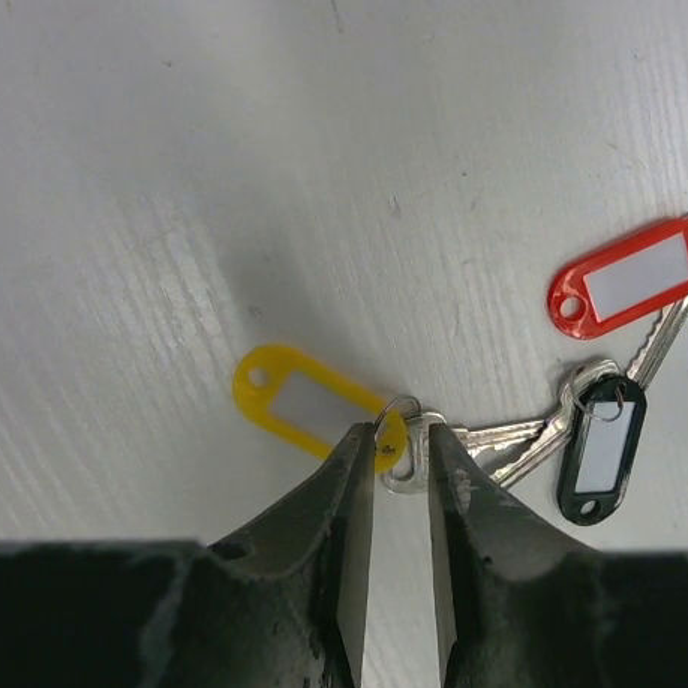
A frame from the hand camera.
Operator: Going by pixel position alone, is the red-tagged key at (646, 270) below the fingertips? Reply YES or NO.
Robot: NO.
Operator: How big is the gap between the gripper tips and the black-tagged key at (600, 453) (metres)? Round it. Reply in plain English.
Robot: Something like 0.07 metres.
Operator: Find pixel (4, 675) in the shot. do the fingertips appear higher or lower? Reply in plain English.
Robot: In the shot, the fingertips appear higher than pixel (4, 675).
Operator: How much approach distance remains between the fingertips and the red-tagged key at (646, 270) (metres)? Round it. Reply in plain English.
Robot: 0.04 metres in the pointing direction.
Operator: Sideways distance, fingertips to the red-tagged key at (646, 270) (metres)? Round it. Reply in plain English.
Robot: From here, 0.07 metres to the right.
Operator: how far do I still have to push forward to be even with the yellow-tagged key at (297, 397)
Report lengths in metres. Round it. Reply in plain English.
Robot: About 0.01 metres, forward only.
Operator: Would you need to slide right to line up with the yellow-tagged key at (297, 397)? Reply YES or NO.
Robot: NO
